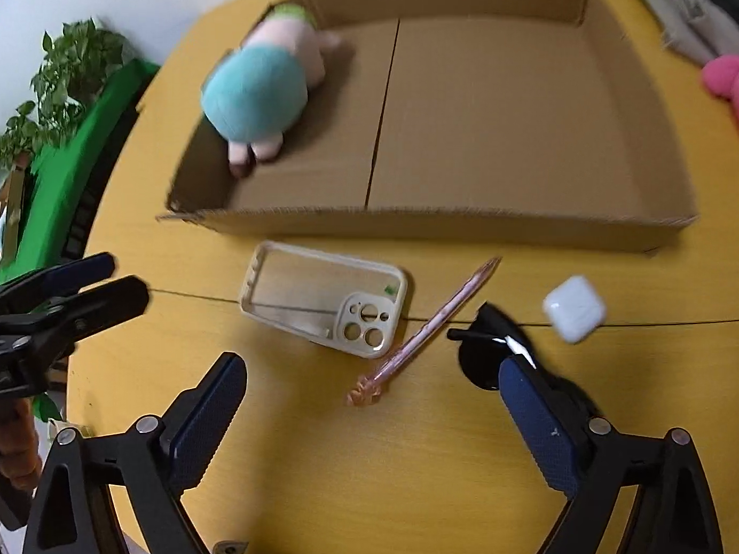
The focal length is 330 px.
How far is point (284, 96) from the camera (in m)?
0.29
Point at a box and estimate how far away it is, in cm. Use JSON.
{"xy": [488, 104], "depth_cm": 29.0}
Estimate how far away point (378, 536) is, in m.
0.20
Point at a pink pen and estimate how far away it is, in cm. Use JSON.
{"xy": [366, 392], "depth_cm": 23.0}
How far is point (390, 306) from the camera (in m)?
0.25
